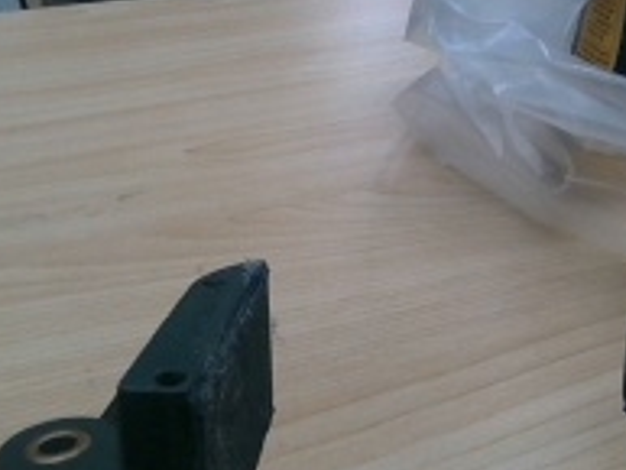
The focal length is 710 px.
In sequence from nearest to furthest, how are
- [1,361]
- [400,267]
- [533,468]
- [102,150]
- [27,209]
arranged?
[533,468] < [1,361] < [400,267] < [27,209] < [102,150]

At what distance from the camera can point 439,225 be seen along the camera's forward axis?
11.66 inches

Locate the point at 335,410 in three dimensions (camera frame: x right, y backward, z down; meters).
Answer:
(0.008, -0.227, 0.057)

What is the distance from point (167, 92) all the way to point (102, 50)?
0.063 meters

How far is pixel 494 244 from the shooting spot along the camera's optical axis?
286 mm

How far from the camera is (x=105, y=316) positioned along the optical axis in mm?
260

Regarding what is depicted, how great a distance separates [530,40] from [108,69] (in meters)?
0.243

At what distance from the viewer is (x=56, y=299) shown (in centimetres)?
26.7

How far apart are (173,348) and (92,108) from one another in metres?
0.311

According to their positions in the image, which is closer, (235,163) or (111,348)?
(111,348)

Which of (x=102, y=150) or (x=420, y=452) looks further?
(x=102, y=150)

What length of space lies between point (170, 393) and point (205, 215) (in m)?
0.235

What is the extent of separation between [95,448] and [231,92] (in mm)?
328

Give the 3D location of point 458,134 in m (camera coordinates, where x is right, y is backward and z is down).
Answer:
(0.064, -0.307, -0.044)

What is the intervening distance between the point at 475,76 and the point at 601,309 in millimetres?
100

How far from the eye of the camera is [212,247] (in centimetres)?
28.7

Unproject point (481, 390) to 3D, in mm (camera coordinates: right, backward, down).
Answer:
(57, -231, 52)

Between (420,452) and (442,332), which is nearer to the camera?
(420,452)

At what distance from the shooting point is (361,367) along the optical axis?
23.9cm

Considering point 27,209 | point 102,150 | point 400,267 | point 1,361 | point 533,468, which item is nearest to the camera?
point 533,468

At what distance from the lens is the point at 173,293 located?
0.267 meters

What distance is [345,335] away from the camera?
251mm

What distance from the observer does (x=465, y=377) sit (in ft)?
0.771
